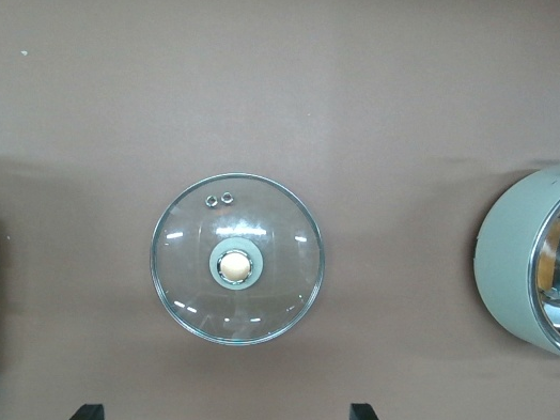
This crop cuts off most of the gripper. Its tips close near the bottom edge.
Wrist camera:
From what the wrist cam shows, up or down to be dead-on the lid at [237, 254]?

Up, toward the lid at [237, 254].

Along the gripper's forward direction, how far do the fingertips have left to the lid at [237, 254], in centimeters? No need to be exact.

36 cm along the approach axis.

